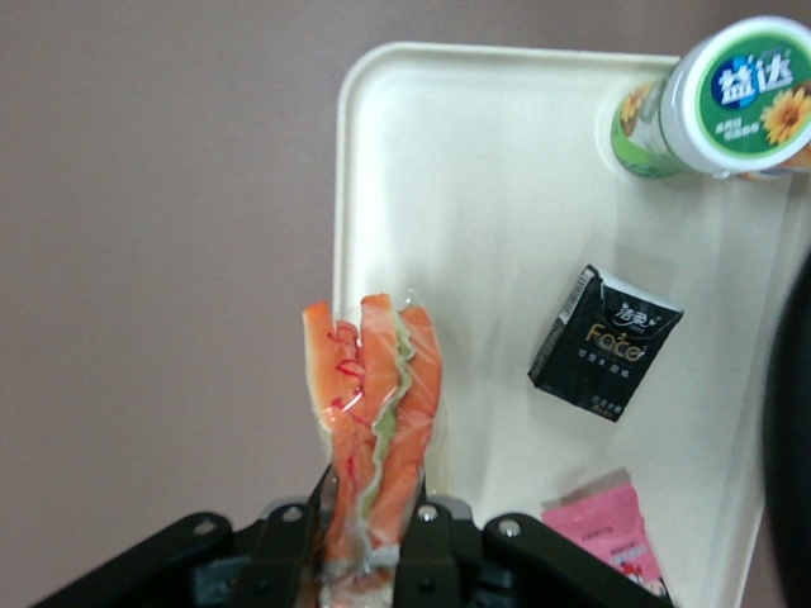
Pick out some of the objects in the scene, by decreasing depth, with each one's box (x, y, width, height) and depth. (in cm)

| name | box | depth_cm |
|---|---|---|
| pink snack packet | [541, 481, 128, 118] | 28.3 |
| white plastic tray | [333, 43, 478, 565] | 27.0 |
| black snack packet | [528, 265, 155, 157] | 25.5 |
| green plastic gum bottle | [611, 16, 200, 163] | 18.0 |

